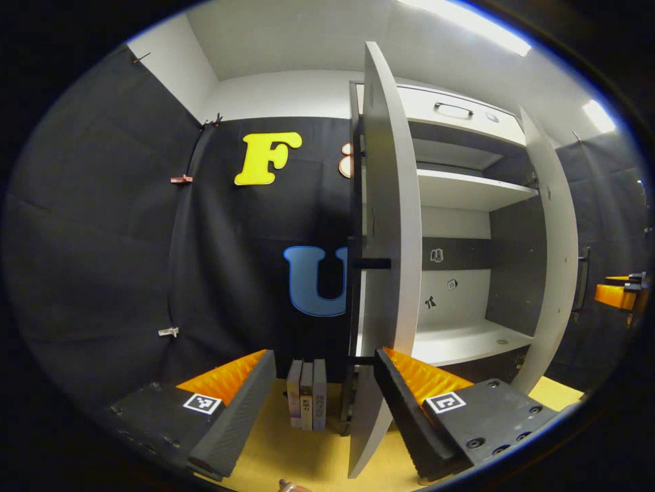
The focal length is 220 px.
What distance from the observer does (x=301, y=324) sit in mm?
862

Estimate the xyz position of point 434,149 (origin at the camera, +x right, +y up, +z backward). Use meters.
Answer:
(0.325, 0.331, -0.547)

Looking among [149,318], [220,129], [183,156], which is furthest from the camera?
[220,129]

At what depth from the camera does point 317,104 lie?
99.9cm

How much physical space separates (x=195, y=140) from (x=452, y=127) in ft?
3.173

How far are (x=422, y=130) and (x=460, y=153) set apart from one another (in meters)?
0.192

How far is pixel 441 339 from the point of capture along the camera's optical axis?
1.634 feet

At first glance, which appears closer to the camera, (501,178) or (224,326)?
(501,178)

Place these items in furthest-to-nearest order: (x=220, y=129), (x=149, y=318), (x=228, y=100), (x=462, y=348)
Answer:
(x=228, y=100) > (x=220, y=129) > (x=149, y=318) > (x=462, y=348)

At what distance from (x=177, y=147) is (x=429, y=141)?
878mm

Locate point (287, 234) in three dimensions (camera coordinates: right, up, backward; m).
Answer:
(-0.161, 0.052, -0.870)

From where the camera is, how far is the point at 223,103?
3.202 feet

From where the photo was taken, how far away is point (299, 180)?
89.6 centimetres

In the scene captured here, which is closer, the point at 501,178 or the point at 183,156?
the point at 501,178

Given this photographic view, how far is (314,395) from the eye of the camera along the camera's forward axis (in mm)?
439

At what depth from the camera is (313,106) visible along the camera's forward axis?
0.994m

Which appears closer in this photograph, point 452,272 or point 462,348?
point 462,348

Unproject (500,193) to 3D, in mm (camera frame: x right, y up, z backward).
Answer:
(466, 161, -436)

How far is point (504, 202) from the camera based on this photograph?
0.495 meters

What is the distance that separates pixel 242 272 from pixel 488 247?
3.033 feet

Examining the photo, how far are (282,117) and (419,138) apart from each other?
29.85 inches

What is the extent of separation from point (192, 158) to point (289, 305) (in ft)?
2.716

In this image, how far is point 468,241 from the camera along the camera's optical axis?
0.628 meters
